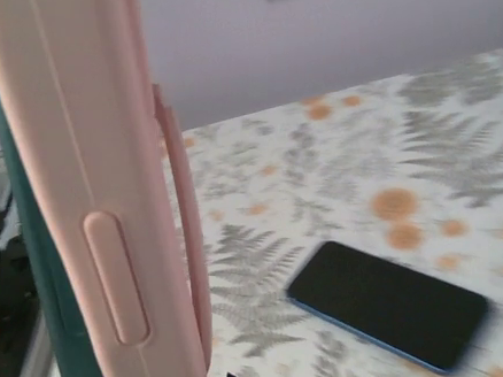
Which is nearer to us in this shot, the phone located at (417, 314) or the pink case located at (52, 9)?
The closer one is the pink case.
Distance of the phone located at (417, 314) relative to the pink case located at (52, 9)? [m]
~0.373 meters
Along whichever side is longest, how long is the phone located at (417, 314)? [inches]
Maybe 5.5 inches.
